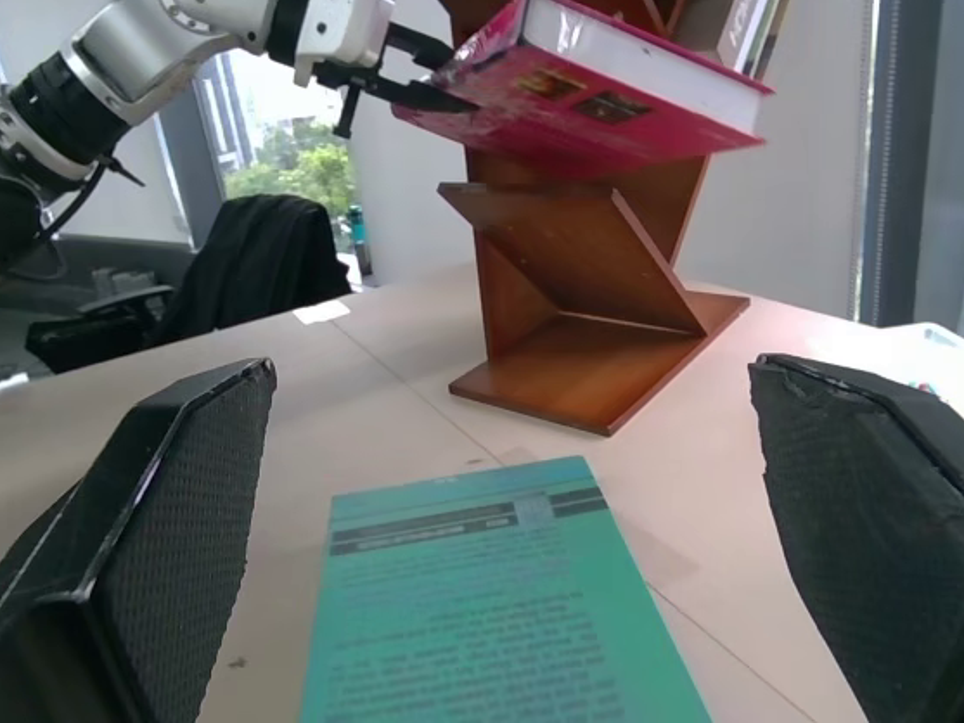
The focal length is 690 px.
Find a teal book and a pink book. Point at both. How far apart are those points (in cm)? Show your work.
Teal book: pixel (487, 597), depth ~ 33.7 cm
Pink book: pixel (584, 95), depth ~ 35.2 cm
Offset across the image ~ 25.8 cm
Depth offset = 35.2 - 33.7 = 1.5 cm
Straight-line distance = sqrt(offset across the image**2 + depth offset**2) = sqrt(25.8**2 + 1.5**2) = 25.8 cm
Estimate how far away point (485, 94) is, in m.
0.376
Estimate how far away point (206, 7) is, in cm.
40.0
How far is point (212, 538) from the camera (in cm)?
7.6
